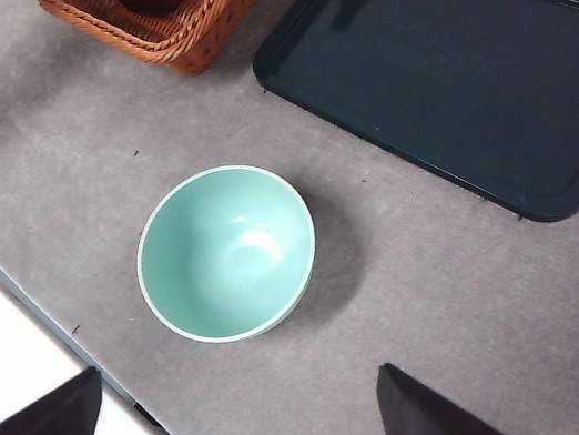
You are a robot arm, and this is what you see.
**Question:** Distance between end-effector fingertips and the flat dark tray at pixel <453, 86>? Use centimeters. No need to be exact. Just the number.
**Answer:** 32

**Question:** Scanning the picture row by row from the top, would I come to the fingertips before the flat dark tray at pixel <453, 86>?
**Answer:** no

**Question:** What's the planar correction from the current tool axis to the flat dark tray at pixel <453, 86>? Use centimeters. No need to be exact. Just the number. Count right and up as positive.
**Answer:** (15, 6)

